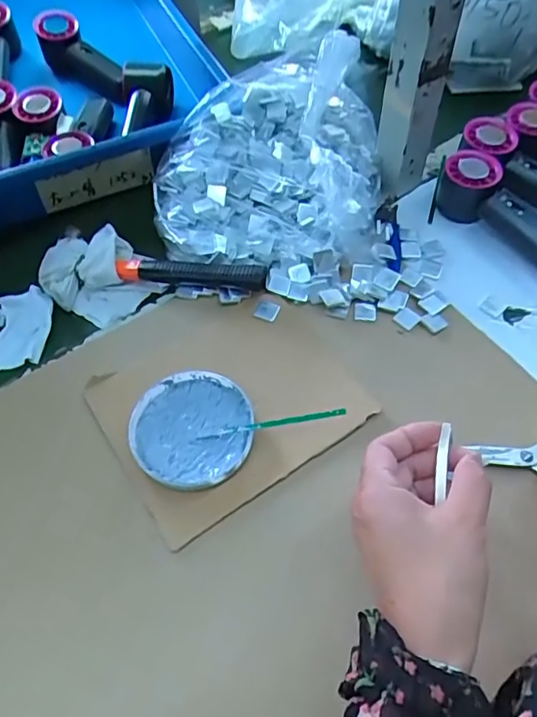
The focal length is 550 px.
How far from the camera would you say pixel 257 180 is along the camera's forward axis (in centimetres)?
57.8

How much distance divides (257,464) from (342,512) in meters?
0.076

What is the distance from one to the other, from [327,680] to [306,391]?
0.729 feet

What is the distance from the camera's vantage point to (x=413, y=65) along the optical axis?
505 millimetres

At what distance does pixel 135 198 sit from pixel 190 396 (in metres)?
0.304

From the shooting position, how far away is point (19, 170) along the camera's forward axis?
58.3 cm

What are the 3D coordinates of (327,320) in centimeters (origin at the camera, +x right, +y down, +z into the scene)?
(5.7, -3.7, 53.3)

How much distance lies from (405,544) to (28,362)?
0.386 m

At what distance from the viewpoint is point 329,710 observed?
36.2 cm

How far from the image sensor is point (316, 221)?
21.77 inches

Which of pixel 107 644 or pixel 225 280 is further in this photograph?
pixel 225 280

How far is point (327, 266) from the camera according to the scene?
1.784ft

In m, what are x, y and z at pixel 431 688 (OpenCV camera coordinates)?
(0.075, 0.151, 0.253)

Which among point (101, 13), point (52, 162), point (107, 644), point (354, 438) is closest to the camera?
point (107, 644)

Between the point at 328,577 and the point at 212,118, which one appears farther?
the point at 212,118

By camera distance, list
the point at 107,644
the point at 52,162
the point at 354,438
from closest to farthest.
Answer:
1. the point at 107,644
2. the point at 354,438
3. the point at 52,162

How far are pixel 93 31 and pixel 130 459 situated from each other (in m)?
0.888

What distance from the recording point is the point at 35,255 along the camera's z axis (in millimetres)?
666

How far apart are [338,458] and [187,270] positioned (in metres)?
0.239

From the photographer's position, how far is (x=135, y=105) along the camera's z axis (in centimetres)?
68.0

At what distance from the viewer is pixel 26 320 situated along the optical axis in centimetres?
54.8

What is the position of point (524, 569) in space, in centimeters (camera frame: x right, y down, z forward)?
(19.6, 16.1, 42.2)
